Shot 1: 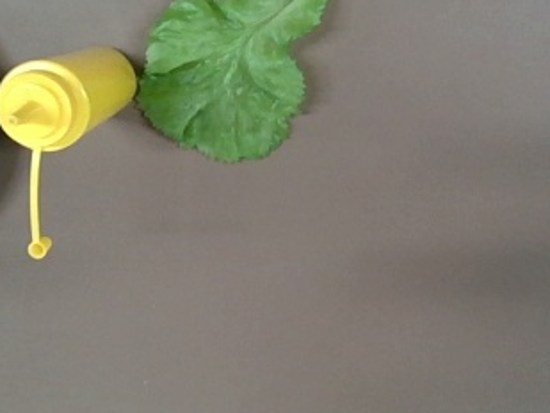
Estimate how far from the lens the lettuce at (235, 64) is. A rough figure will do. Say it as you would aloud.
forty-eight centimetres
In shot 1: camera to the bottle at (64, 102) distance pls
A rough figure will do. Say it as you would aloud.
thirty-five centimetres
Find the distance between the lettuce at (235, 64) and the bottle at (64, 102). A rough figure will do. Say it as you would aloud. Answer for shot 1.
fifteen centimetres
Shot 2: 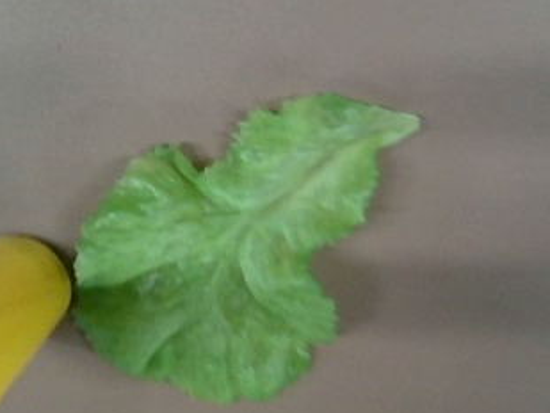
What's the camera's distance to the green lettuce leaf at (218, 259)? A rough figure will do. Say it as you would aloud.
twenty-nine centimetres
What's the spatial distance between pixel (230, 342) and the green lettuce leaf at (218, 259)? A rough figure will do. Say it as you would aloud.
four centimetres
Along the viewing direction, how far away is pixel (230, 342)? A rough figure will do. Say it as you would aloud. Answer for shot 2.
thirty-one centimetres
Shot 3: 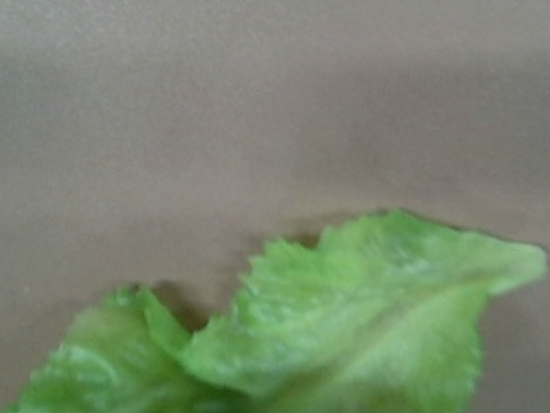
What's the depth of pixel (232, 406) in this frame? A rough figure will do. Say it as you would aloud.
eighteen centimetres
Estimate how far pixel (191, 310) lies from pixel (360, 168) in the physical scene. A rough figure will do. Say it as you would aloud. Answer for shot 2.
ten centimetres
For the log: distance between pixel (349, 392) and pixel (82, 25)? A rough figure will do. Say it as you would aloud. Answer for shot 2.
twenty centimetres
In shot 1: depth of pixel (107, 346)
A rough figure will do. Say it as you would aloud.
fifty-five centimetres
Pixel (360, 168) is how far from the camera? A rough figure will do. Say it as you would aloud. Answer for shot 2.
twenty-seven centimetres
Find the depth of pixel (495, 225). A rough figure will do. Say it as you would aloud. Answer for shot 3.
seventeen centimetres
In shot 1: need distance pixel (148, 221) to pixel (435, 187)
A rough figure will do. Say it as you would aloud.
twenty-two centimetres
